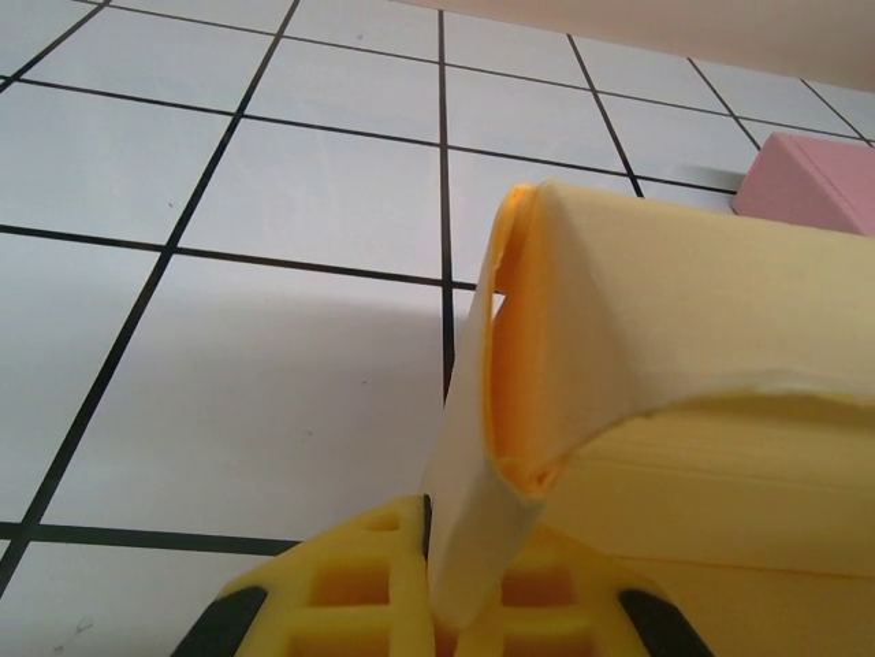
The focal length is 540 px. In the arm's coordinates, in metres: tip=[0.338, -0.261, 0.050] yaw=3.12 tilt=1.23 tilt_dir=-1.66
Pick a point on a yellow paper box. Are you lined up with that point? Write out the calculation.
Yellow paper box: pixel (663, 393)
Spot straight below the gripper: (443, 528)
Offset right in the picture ≈ 0.009 m
Offset up in the picture ≈ -0.010 m, ignoring height (the point only appears above the landing spot because of the viewpoint)
Picture right, in the arm's axes = (cos(yaw), sin(yaw)) = (cos(3.12), sin(3.12)) = (-1.000, 0.022)
Picture up, in the arm's axes = (-sin(yaw), cos(yaw)) = (-0.022, -1.000)
Move = offset right × picture right + offset up × picture up = 0.009 × (-1.000, 0.022) + (-0.010) × (-0.022, -1.000) = (-0.009, 0.010) m
New position = tip + move = (0.338, -0.261) + (-0.009, 0.010) = (0.329, -0.251) m
Distance to move = √((-0.009)² + 0.010²) = 0.013 m
Lined up (within 0.02 m)? 0.013 < 0.02, so yes
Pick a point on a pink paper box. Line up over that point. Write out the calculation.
Pink paper box: pixel (803, 181)
Spot straight below the gripper: (443, 528)
Offset right in the picture ≈ 0.158 m
Offset up in the picture ≈ 0.165 m
Picture right, in the arm's axes = (cos(yaw), sin(yaw)) = (cos(3.12), sin(3.12)) = (-1.000, 0.022)
Picture up, in the arm's axes = (-sin(yaw), cos(yaw)) = (-0.022, -1.000)
Move = offset right × picture right + offset up × picture up = 0.158 × (-1.000, 0.022) + 0.165 × (-0.022, -1.000) = (-0.162, -0.162) m
New position = tip + move = (0.338, -0.261) + (-0.162, -0.162) = (0.176, -0.423) m
Distance to move = √((-0.162)² + (-0.162)²) = 0.229 m
Lined up before the move (within 0.02 m)? 0.229 ≥ 0.02, so no
